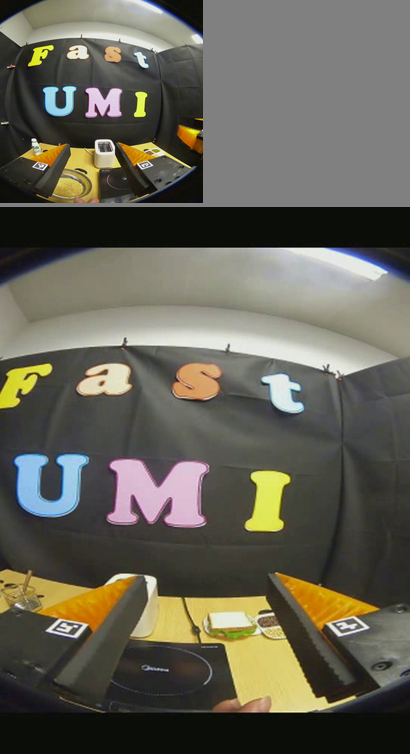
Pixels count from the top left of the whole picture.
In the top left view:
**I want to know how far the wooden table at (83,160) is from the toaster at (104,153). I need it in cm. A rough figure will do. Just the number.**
24

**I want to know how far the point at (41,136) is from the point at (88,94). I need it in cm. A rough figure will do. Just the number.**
69

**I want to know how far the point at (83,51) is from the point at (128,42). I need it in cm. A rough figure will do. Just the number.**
59

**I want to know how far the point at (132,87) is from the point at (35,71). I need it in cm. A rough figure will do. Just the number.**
102

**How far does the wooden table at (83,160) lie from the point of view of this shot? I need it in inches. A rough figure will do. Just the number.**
20

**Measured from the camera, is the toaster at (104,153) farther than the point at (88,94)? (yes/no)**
no

